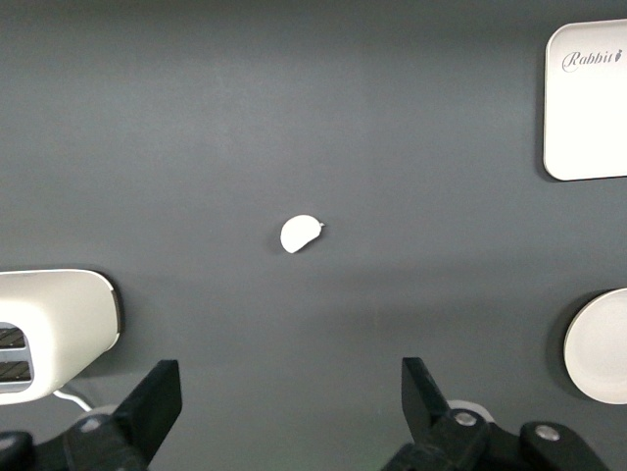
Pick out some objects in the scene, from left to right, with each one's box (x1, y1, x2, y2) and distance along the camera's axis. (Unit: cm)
- small white object: [0, 269, 120, 405]; 45.3 cm
- small white object: [280, 215, 324, 253]; 57.7 cm
- small white object: [544, 20, 627, 181]; 56.0 cm
- small white object: [564, 288, 627, 404]; 61.6 cm

